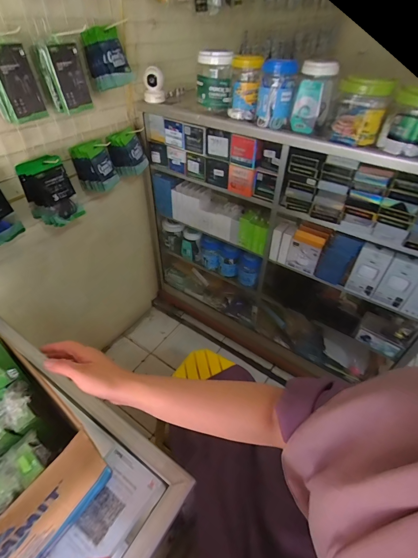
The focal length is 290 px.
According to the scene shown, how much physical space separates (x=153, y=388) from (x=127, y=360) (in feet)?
4.68

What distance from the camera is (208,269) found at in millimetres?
1463

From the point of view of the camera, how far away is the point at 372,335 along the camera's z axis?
102.5cm

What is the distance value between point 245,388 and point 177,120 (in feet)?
3.34

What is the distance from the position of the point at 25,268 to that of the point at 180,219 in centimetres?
68.5

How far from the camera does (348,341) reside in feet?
3.80

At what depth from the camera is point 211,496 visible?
0.70m

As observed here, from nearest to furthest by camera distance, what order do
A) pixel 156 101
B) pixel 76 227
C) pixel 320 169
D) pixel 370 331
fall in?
pixel 320 169, pixel 370 331, pixel 156 101, pixel 76 227

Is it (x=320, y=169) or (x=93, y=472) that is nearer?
(x=93, y=472)

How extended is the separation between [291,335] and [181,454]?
0.76 metres

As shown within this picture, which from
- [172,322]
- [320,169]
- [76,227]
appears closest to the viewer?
[320,169]

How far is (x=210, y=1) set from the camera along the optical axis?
1.36m

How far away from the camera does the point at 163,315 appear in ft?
6.31

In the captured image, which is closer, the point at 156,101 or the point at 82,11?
the point at 82,11

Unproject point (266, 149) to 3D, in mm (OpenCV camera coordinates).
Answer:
(184, -417, 925)

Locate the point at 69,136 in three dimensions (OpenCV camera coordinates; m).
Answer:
(-0.484, -0.495, 0.997)

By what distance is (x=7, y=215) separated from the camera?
0.87 m

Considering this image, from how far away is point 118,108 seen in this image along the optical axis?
112.8 cm

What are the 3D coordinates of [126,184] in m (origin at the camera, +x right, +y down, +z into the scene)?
(-0.391, -0.445, 1.353)

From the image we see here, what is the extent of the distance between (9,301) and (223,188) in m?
0.94

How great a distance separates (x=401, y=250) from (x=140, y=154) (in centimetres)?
97.3

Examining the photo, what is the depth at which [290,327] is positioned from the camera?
4.336ft

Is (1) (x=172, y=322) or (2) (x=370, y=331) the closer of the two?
(2) (x=370, y=331)
